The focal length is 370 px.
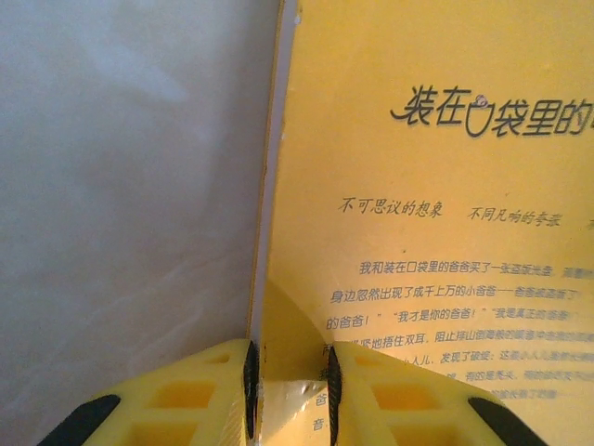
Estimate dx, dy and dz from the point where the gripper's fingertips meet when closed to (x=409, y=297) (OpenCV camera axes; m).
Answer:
(0.030, -0.016, 0.000)

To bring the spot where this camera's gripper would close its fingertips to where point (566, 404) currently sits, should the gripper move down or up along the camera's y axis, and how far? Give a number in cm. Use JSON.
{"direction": "down", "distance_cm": 2.6}

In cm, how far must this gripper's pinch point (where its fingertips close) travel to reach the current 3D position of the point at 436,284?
4.2

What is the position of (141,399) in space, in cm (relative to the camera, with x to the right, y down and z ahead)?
(-2.6, 3.0, 6.4)

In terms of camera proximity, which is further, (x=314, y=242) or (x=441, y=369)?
(x=441, y=369)

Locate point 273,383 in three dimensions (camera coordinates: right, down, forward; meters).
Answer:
(-0.004, 0.038, 0.088)

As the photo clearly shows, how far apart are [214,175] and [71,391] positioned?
57 mm

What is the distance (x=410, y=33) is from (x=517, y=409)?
118 mm

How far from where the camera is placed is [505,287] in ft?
0.337

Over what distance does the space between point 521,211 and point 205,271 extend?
3.31 inches

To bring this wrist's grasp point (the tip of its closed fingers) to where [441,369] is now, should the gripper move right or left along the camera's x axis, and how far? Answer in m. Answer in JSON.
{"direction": "right", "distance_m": 0.042}

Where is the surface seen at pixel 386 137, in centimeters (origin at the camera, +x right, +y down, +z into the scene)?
(2.1, -2.0, 8.0)

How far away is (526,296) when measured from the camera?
0.348 ft

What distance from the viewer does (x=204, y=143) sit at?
0.081 m

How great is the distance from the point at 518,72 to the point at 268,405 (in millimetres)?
100

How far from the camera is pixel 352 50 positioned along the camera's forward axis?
0.074m

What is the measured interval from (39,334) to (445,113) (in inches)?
3.92

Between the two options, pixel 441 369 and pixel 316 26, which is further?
pixel 441 369

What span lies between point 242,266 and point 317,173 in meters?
0.030

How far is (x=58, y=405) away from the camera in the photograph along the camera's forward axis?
0.258 feet

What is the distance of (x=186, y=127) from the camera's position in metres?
0.079

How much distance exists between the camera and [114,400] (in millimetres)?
63

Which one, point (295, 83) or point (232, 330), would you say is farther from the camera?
point (232, 330)

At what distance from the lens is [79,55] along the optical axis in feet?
0.222

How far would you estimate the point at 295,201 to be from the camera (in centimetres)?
7.9
